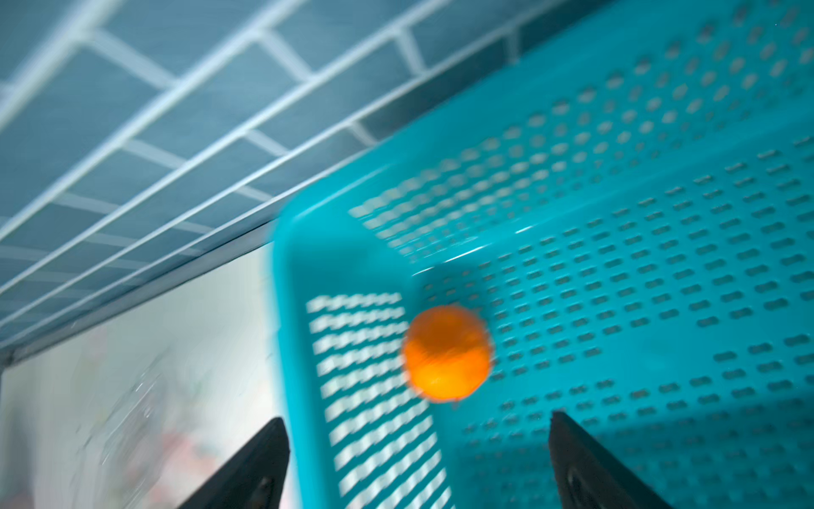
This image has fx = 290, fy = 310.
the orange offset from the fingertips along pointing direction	2.6 inches
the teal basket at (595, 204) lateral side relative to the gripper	Right
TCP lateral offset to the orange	Right 0.8 inches
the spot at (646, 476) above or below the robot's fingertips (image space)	Below
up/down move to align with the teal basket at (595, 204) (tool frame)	Up 1.4 inches
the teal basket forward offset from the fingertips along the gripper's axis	5.1 inches
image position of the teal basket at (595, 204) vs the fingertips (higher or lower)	Higher
